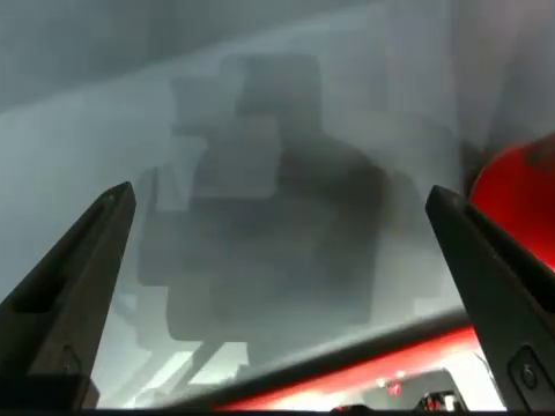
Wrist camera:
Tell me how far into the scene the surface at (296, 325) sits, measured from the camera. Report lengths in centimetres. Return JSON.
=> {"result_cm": 14.6}
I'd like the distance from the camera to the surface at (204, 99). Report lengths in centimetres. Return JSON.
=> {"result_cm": 15.9}
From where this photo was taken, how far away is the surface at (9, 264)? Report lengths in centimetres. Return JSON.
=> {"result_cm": 14.6}
